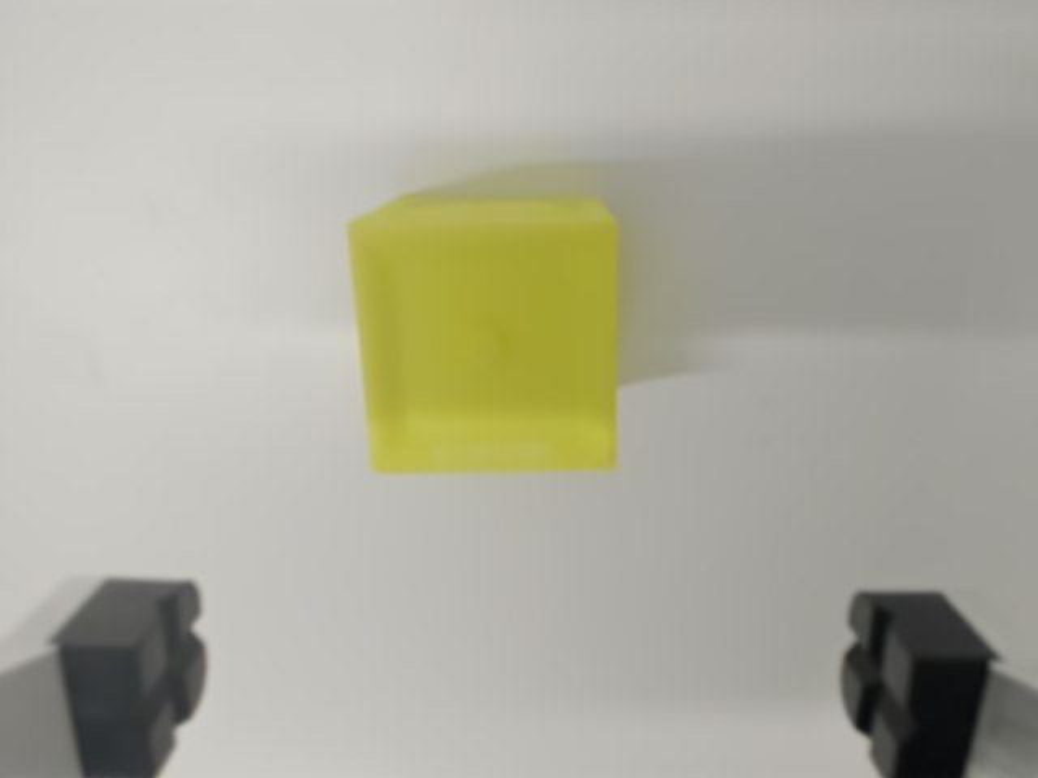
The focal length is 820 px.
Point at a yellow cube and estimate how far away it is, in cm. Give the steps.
Location: (488, 299)
Edge pixels: (360, 333), (615, 333)
Apparent span = 615 - 360 = 255 px
Real span ≈ 5.2 cm
Distance from the camera = focal length × real span / apparent span = 820 × 5.2 / 255 = 16.7 cm
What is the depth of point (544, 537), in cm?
24.1
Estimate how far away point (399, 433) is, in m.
0.175
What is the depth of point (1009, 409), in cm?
22.9
